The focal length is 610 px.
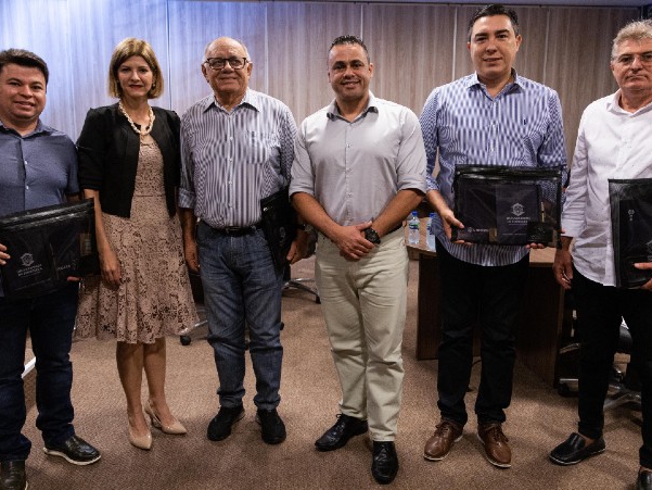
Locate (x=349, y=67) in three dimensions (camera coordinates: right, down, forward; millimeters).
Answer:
(79, -583, 2004)

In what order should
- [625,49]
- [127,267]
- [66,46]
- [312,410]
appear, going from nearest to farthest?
[625,49], [127,267], [312,410], [66,46]

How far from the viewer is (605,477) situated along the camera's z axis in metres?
2.14

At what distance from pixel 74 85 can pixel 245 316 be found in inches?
208

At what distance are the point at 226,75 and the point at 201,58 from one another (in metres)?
4.91

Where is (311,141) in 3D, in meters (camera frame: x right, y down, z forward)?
(-0.05, -0.36, 2.12)

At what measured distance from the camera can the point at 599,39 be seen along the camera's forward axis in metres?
6.84

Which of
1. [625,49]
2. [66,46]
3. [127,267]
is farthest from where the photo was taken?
[66,46]

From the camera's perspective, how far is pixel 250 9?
662 centimetres

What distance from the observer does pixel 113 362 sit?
3.27 m

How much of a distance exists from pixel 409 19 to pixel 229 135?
5099mm

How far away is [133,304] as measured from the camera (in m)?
2.23

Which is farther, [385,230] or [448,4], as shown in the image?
[448,4]

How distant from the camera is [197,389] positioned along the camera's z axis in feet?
9.63

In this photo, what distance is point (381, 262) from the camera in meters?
2.09

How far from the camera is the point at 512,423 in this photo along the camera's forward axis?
2.57 metres

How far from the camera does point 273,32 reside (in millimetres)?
6658

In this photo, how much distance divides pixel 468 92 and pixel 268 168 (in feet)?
2.49

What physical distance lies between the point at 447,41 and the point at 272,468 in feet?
18.7

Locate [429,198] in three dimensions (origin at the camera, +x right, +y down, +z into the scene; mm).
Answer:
(364, -165, 2145)

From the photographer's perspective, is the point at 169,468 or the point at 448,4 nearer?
the point at 169,468

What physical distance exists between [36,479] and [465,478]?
1515 millimetres

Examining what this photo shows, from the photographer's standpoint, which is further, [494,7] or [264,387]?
[264,387]
